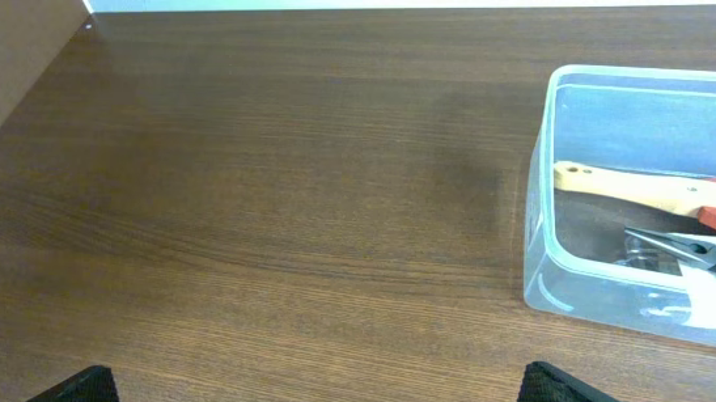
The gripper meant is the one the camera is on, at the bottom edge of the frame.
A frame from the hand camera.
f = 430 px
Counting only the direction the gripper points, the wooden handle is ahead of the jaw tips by 254 mm.
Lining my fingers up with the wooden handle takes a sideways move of 291 mm right.
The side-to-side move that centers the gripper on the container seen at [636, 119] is 269 mm right.
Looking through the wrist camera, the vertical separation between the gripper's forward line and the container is 4 mm up.
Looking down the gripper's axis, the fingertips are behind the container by 297 mm.
